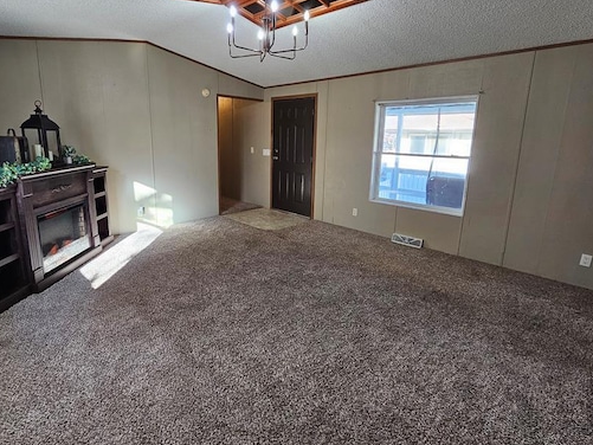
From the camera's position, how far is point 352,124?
4.73 m

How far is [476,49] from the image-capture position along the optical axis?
11.0 feet

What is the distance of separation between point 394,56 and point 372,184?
173cm

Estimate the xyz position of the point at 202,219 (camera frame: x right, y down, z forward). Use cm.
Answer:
(-162, -7, 524)

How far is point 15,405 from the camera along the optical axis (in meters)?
1.64

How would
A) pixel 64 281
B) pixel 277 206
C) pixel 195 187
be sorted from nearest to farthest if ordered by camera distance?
pixel 64 281 → pixel 195 187 → pixel 277 206

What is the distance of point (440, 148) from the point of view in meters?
4.12

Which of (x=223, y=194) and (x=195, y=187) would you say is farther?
(x=223, y=194)

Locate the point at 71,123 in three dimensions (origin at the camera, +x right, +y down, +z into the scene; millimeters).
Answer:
(-2892, -1271, 3688)

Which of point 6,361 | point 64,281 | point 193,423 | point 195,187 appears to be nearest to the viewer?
point 193,423

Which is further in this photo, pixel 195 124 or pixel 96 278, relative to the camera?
pixel 195 124

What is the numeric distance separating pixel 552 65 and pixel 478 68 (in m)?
0.63

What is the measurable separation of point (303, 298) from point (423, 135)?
280cm

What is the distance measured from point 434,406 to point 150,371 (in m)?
1.65

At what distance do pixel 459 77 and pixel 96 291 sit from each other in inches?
177

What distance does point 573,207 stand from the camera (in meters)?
3.31

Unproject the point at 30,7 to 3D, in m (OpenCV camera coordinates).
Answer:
(-2.45, -1.98, 2.53)

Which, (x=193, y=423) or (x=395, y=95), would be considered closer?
(x=193, y=423)

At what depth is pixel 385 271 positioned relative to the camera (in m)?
3.57

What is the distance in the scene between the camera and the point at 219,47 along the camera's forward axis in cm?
395

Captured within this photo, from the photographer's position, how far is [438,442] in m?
1.66

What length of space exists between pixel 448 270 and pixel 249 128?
4337 mm

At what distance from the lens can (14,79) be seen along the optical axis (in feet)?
10.7
